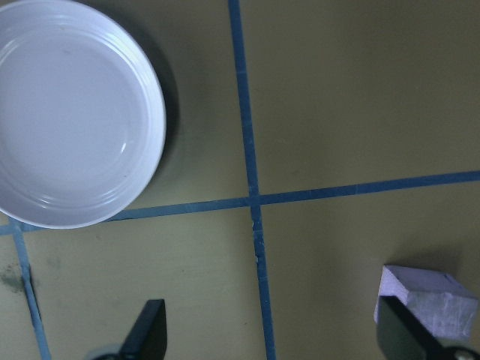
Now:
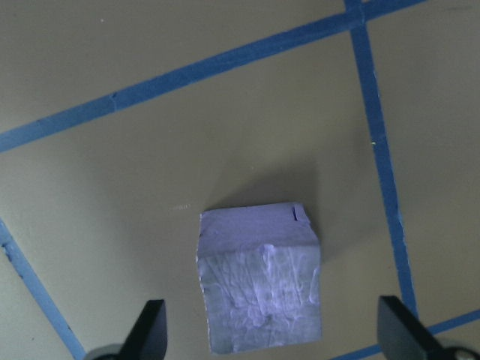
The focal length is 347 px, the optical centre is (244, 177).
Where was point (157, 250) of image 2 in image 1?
[348, 282]
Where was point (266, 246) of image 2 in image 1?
[446, 293]
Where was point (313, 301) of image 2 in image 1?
[464, 334]
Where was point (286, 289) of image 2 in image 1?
[451, 322]
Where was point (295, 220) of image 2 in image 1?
[451, 282]
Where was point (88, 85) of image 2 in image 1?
[346, 177]
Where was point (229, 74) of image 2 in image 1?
[426, 188]
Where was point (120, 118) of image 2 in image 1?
[357, 198]
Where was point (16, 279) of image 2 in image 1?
[256, 279]
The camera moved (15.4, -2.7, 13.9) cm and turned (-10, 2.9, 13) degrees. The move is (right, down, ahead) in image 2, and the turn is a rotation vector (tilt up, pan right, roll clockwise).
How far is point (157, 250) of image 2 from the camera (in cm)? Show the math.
Same point in image 1: (348, 282)
Lens distortion: small
Corrected for the turn = (348, 282) rotated by (10, -2.9, -13) degrees = (340, 195)
Disparity in x = 340 - 157 = 183 px
Pixels from centre = 340 - 244 = 96 px
Depth = (focal length * move right - pixels from centre * move ahead) / disparity = (347 * 15.4 - 96 * 13.9) / 183 = (5343.8 - 1334.4) / 183 = 4009.4 / 183 = 21.9 cm
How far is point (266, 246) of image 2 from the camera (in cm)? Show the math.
Same point in image 1: (446, 293)
Lens distortion: small
Corrected for the turn = (446, 293) rotated by (10, -2.9, -13) degrees = (431, 184)
Disparity in x = 431 - 266 = 165 px
Pixels from centre = 431 - 244 = 187 px
Depth = (focal length * move right - pixels from centre * move ahead) / disparity = (347 * 15.4 - 187 * 13.9) / 165 = (5343.8 - 2599.3) / 165 = 2744.5 / 165 = 16.6 cm
